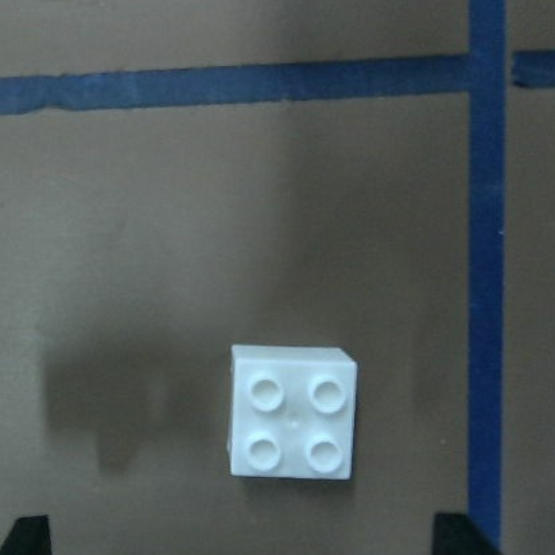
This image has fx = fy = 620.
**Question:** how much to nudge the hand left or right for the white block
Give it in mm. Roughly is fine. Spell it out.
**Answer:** fourteen millimetres right

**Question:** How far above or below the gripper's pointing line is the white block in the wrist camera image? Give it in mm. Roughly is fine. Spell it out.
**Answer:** twenty-nine millimetres up

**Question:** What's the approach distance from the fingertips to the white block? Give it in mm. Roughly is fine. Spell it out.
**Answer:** twelve millimetres

